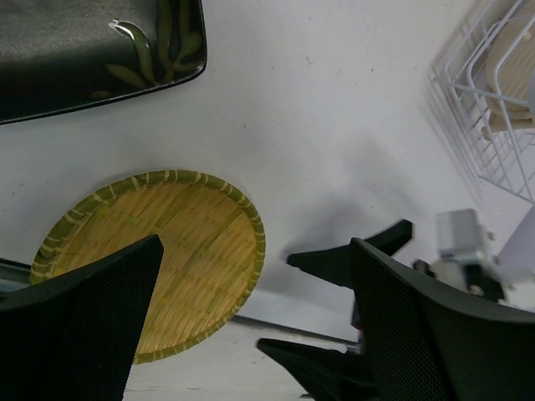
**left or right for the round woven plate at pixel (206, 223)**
Left

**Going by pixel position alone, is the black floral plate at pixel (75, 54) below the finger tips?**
Nope

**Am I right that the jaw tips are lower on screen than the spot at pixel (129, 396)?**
Nope

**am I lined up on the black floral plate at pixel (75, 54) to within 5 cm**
Nope

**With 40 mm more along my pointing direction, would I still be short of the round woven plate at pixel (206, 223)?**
Yep

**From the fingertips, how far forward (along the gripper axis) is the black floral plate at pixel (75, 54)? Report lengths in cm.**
9.2 cm

